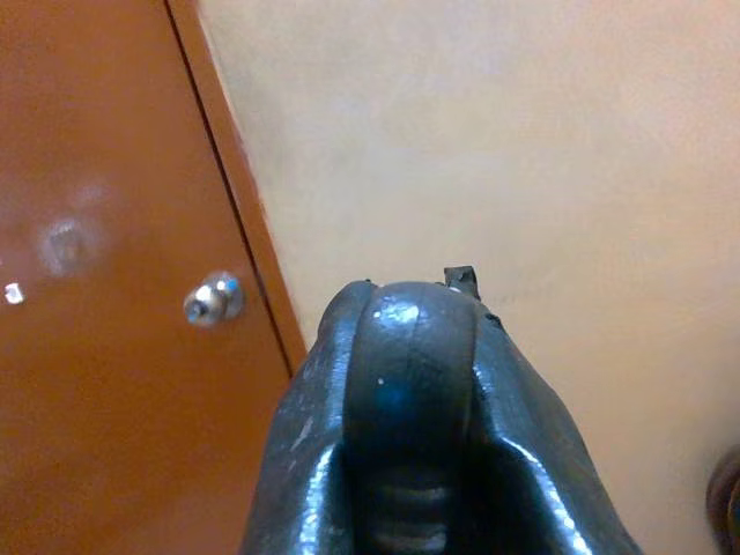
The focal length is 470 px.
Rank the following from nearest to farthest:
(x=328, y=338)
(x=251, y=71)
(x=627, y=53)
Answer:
(x=328, y=338), (x=627, y=53), (x=251, y=71)

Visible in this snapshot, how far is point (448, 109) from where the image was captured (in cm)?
46.9

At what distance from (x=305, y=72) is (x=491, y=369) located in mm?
496

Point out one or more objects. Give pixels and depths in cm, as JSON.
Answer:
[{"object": "metal knob", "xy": [215, 298], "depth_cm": 58.4}]

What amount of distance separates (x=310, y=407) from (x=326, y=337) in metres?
0.014

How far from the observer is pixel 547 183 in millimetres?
472

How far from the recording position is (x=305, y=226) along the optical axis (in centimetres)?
54.8

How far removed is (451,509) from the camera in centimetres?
6.1

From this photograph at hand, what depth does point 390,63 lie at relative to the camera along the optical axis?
0.473m

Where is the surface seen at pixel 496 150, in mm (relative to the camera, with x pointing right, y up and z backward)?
(127, 120, -469)

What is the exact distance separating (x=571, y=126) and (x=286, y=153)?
0.301 m

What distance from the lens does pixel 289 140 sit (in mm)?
526

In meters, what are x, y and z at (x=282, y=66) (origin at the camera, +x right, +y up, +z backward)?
(-0.093, 0.220, -0.506)

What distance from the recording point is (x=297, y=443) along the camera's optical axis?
0.197 feet

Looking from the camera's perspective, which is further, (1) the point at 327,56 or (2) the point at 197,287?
(2) the point at 197,287

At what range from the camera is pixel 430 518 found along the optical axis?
0.200 ft

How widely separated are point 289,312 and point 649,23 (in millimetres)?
486

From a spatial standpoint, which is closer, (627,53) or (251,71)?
(627,53)
